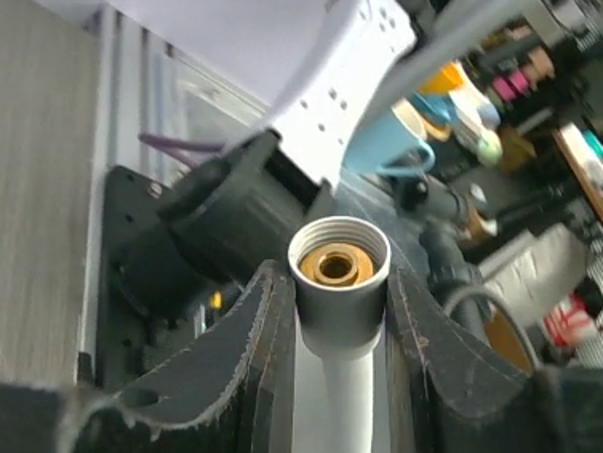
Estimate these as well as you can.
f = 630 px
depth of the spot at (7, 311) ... 366 mm.
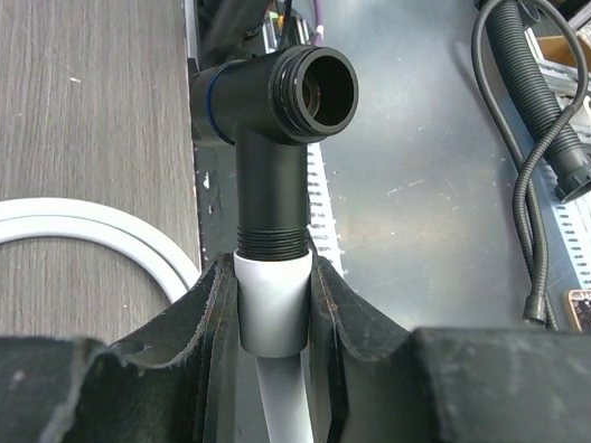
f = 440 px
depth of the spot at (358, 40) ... 524 mm.
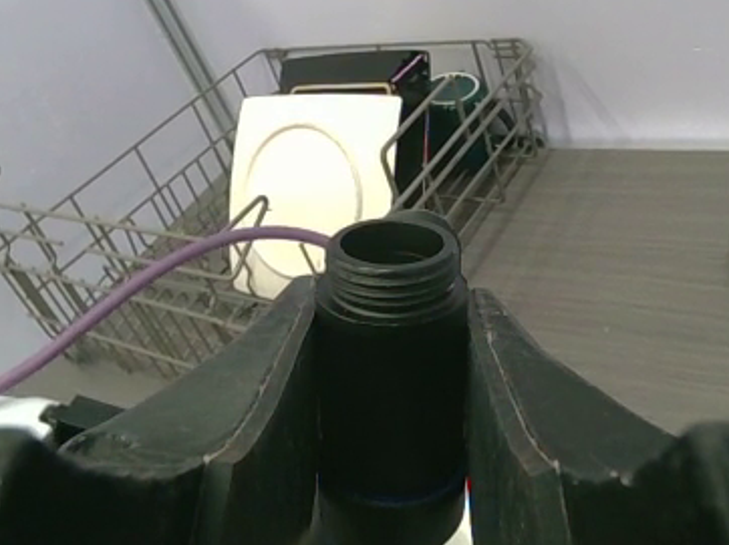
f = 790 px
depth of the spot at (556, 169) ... 888 mm.
